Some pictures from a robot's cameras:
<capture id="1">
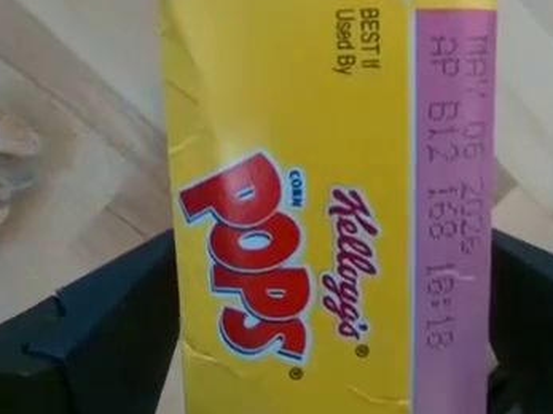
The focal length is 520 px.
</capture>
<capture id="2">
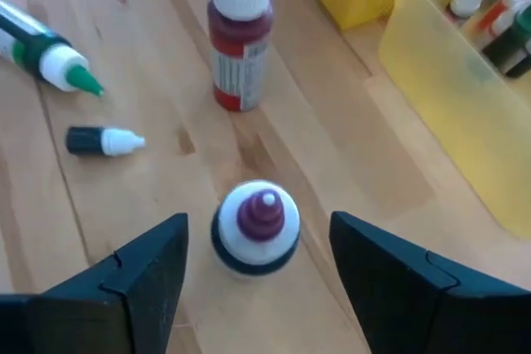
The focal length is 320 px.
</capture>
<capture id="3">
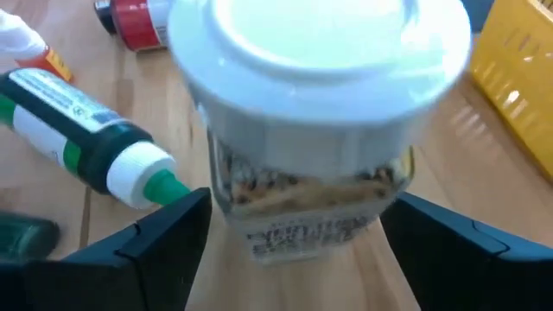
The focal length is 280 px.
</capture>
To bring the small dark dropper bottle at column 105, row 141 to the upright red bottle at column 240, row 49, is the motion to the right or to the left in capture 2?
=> right
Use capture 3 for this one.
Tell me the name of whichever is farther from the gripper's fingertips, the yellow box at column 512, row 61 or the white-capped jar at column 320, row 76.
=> the yellow box
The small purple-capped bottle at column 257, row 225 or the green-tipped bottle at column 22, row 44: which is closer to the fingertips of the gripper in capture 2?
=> the small purple-capped bottle
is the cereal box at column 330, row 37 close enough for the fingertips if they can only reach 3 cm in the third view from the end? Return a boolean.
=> false
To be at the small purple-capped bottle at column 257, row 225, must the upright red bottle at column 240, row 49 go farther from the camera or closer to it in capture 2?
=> closer
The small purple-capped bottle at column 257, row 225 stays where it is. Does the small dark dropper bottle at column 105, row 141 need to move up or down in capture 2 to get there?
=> down
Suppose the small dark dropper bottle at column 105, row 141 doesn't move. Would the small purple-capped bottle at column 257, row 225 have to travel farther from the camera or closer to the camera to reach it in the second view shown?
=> farther
